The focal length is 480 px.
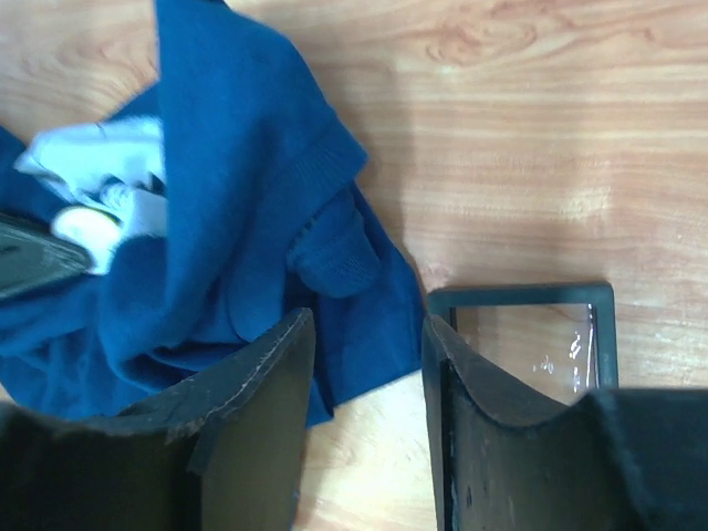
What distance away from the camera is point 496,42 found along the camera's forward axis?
7.65 inches

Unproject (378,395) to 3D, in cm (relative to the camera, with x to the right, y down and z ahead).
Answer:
(1.2, 6.2, 22.6)

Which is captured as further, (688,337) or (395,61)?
(395,61)

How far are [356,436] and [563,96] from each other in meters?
0.18

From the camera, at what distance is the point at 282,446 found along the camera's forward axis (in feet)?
0.35

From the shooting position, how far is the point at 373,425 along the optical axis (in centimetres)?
22.8

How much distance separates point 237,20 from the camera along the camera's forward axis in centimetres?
17.8

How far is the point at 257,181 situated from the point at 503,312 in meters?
0.11

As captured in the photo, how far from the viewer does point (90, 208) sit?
26.8 centimetres

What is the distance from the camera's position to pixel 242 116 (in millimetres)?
168

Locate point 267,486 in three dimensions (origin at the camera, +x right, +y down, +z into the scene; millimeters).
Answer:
(-17, 43, 93)

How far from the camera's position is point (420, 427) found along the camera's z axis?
0.713 ft

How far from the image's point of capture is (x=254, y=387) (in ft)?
0.29

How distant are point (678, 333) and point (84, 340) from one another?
304mm

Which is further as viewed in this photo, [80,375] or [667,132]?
[80,375]

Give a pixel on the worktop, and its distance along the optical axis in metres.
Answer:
(639, 133), 0.173 metres

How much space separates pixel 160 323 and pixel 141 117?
5.20 inches

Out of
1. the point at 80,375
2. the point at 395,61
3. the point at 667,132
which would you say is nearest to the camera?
the point at 667,132
